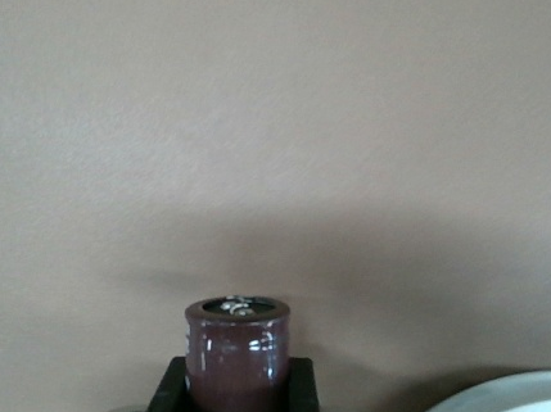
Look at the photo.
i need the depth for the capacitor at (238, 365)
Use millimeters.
128
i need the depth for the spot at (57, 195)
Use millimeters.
186
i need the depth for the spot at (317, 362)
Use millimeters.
181
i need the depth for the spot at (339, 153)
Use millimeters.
183
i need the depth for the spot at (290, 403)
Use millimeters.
131
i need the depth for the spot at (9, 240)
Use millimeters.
186
